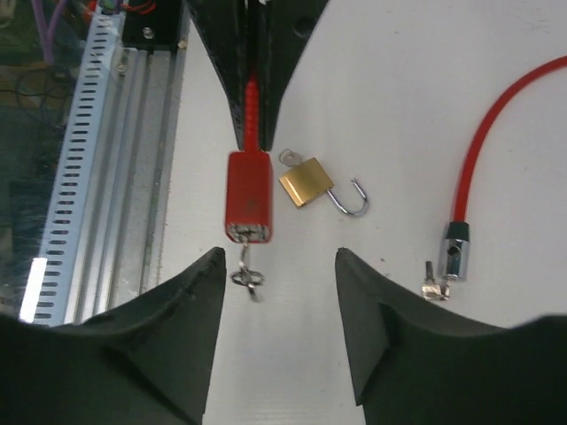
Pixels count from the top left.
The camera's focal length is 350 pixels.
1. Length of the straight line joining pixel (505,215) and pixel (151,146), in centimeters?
~40.9cm
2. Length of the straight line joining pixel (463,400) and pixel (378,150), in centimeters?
~38.0cm
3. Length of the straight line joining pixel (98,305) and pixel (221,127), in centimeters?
~23.2cm
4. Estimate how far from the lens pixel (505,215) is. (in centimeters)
~38.3cm
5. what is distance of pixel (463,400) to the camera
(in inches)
~1.8in
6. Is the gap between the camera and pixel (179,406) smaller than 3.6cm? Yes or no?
No
